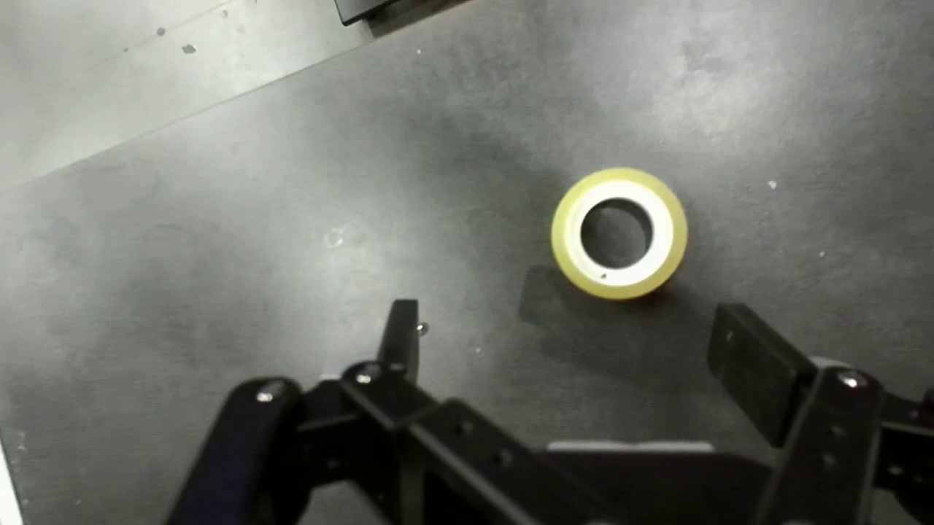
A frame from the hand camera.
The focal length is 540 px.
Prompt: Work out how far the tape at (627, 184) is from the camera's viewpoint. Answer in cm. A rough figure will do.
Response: 19 centimeters

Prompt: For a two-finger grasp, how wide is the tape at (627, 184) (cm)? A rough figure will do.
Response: 5 centimeters

